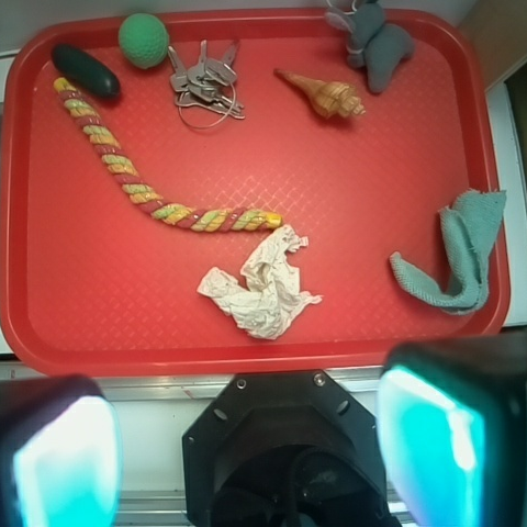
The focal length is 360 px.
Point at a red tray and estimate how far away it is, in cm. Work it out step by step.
Location: (62, 328)
Opposite edges: (0, 204), (496, 177)
Apparent size = √((496 − 0)² + (204 − 177)²) = 497 px
True size ≈ 43.9 cm
Distance from the camera = focal length × true size ÷ apparent size = 360 × 43.9 ÷ 497 = 31.8 cm
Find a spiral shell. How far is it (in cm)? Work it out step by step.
Location: (324, 94)
Opposite edges: (316, 112), (322, 80)
Apparent size = √((322 − 316)² + (112 − 80)²) = 33 px
True size ≈ 2.7 cm
Distance from the camera = focal length × true size ÷ apparent size = 360 × 2.7 ÷ 33 = 29.5 cm
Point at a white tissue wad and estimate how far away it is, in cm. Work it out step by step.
Location: (264, 287)
Opposite edges: (248, 259), (297, 317)
Apparent size = √((297 − 248)² + (317 − 259)²) = 76 px
True size ≈ 6.5 cm
Distance from the camera = focal length × true size ÷ apparent size = 360 × 6.5 ÷ 76 = 30.8 cm
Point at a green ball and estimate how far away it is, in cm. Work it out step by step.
Location: (144, 38)
Opposite edges: (119, 41), (168, 41)
Apparent size = 168 − 119 = 49 px
True size ≈ 4.3 cm
Distance from the camera = focal length × true size ÷ apparent size = 360 × 4.3 ÷ 49 = 31.6 cm
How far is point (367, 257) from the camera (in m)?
0.321
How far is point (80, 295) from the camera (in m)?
0.315
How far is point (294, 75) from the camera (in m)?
0.326
